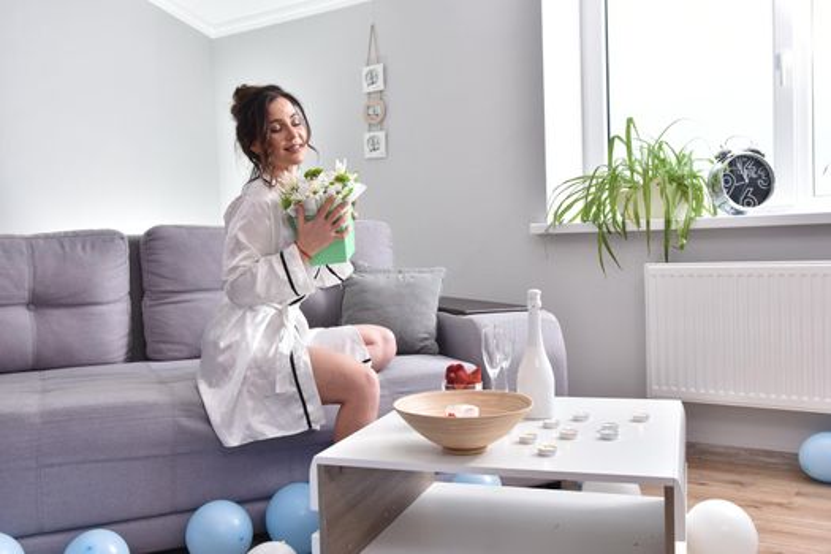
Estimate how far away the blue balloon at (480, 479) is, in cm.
205.1
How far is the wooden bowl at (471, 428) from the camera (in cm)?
139.1
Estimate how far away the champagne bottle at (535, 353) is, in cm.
166.4
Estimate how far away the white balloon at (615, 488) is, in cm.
194.7
